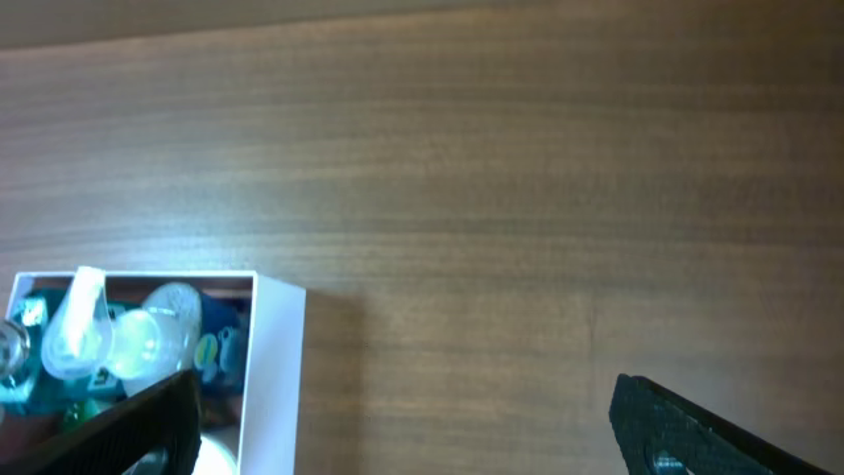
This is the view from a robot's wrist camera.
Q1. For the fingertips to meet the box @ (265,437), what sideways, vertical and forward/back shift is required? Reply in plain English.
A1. 10.6 centimeters left, 17.8 centimeters down and 13.8 centimeters forward from the fingertips.

